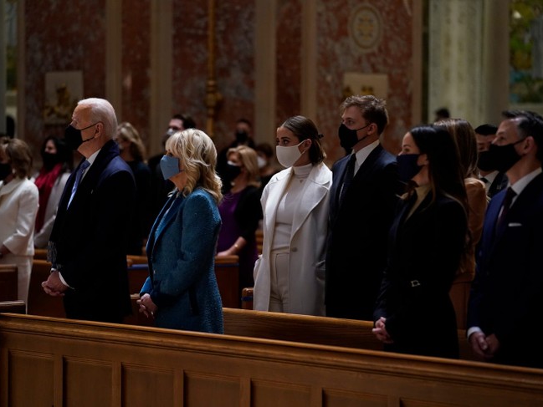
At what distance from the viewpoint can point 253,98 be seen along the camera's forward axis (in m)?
26.0

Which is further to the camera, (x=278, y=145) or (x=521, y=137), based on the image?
(x=278, y=145)

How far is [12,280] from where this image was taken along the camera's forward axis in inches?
546

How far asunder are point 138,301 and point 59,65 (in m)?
16.6

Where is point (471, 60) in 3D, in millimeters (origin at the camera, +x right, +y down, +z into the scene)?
(3206, -2294, 33242)

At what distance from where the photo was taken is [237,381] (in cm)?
877

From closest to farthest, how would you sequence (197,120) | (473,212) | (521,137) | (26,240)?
(521,137)
(473,212)
(26,240)
(197,120)

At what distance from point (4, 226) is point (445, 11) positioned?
18.8m

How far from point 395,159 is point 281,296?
1.05 m

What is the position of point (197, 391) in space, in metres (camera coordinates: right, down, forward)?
(-0.32, 0.82, 8.99)

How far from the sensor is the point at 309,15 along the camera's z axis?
26061mm

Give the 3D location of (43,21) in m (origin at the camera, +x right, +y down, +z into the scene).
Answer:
(-2.98, -2.38, 27.05)

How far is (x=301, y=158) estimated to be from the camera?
11687 millimetres

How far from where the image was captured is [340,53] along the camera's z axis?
87.8 ft

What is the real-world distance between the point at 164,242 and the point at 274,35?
52.4ft

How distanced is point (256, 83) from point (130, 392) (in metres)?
16.8

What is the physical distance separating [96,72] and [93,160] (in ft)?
51.2

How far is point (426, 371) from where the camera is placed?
772cm

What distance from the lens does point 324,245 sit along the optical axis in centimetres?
1148

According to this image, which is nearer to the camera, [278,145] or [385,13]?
[278,145]

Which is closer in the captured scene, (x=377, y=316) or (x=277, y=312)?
(x=377, y=316)

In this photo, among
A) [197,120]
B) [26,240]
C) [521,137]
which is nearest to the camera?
[521,137]

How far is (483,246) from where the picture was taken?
8693mm
